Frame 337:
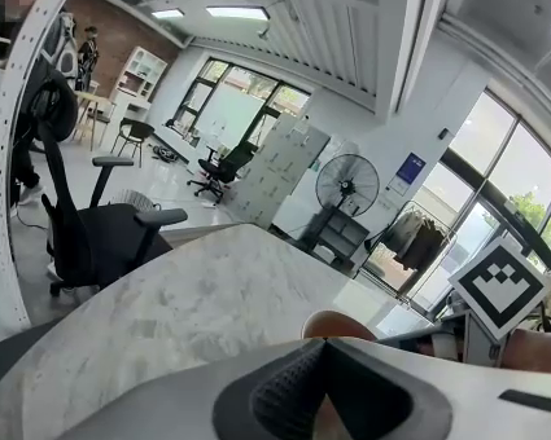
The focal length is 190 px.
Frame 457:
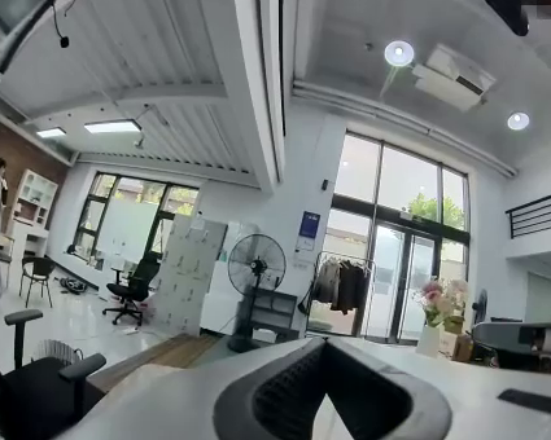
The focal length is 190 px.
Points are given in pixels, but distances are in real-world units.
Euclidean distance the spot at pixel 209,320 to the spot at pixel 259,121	8.6ft
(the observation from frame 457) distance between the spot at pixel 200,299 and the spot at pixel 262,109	8.5ft
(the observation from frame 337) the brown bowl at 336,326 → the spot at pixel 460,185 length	12.6ft
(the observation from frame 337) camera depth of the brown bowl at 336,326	0.6ft
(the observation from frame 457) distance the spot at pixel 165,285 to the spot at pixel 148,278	1.4ft
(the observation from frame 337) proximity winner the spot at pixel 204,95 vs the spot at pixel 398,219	The spot at pixel 398,219
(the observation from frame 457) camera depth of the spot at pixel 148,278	9.9ft
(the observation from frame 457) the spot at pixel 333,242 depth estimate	11.4ft
